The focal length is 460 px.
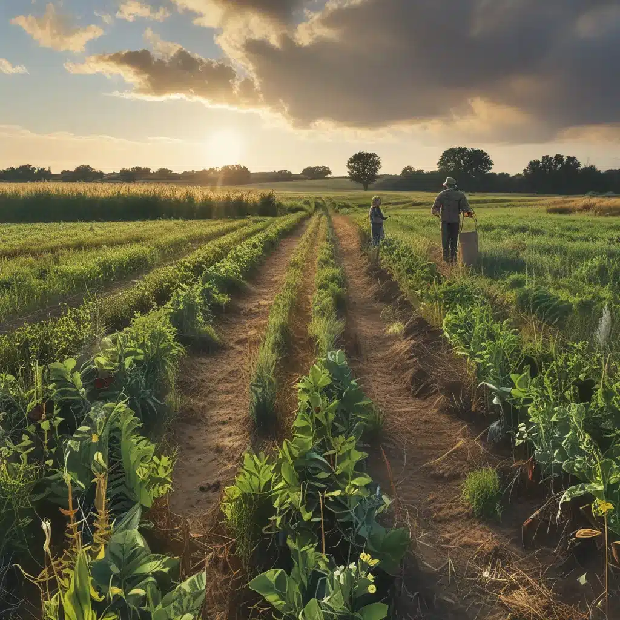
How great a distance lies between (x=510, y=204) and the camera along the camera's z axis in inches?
1897

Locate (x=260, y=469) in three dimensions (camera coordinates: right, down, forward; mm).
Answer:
(-321, 1038, 3020)

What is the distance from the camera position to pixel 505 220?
23.5 metres

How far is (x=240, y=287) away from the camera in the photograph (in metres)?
10.7

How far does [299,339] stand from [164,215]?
26.8 metres

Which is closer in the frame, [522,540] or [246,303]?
[522,540]

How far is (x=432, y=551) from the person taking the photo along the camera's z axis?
122 inches

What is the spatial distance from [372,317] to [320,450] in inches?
230

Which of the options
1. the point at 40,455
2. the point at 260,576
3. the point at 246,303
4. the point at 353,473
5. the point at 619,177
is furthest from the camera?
the point at 619,177

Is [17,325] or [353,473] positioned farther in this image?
[17,325]

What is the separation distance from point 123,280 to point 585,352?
10.0m

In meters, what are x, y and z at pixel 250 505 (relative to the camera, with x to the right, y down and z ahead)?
(-0.38, 1.25, 2.97)

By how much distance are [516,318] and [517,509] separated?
370 cm

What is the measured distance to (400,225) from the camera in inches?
853

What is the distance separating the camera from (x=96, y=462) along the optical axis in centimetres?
271

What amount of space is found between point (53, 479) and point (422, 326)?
5471 millimetres

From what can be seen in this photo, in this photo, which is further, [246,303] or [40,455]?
[246,303]

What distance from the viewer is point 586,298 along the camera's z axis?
704cm

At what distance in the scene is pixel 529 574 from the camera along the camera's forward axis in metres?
2.86

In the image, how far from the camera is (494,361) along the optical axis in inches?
161

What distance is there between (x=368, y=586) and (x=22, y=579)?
2085 mm

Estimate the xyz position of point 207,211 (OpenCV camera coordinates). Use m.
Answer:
(-7.22, -6.97, 32.88)

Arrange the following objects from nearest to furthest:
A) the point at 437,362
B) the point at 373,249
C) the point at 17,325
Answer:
the point at 437,362
the point at 17,325
the point at 373,249
